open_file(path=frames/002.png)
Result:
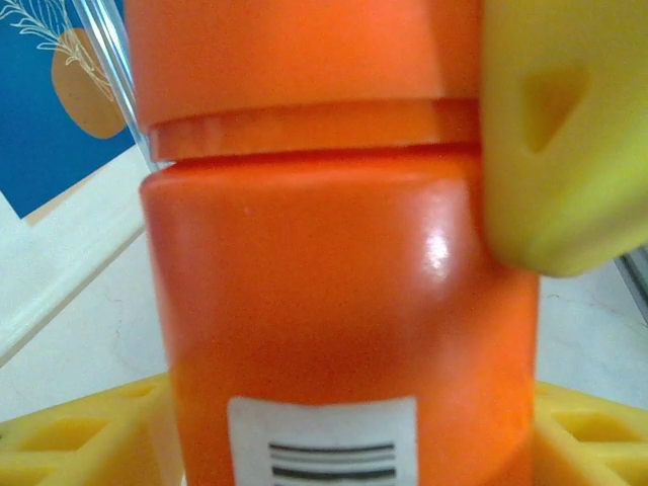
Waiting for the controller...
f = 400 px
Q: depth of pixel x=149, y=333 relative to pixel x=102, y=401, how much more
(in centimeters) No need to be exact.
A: approximately 41cm
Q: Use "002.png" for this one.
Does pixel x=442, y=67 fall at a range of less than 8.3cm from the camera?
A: yes
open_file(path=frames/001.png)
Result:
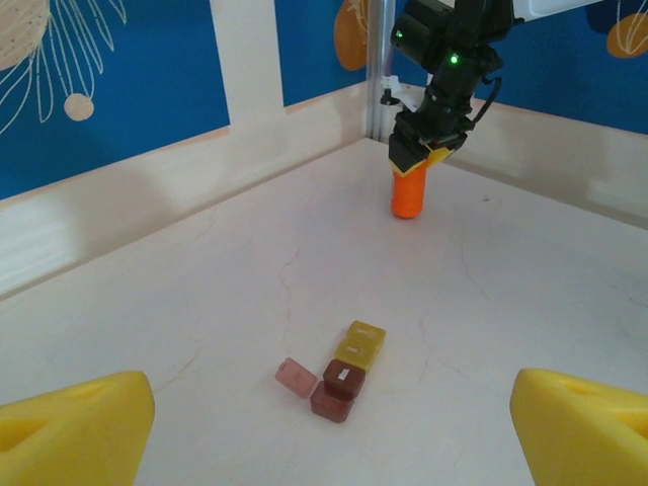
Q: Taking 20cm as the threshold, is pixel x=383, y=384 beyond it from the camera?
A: yes
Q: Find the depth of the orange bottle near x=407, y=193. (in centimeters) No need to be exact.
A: approximately 64cm
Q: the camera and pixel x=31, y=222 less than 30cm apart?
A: no
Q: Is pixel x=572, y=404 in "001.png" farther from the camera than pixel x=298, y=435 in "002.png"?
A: yes
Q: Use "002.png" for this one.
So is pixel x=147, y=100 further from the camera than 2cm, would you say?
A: yes
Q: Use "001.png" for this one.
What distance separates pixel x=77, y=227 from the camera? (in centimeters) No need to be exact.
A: approximately 59cm
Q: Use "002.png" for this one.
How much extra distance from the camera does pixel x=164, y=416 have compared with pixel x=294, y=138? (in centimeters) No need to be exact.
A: approximately 3cm
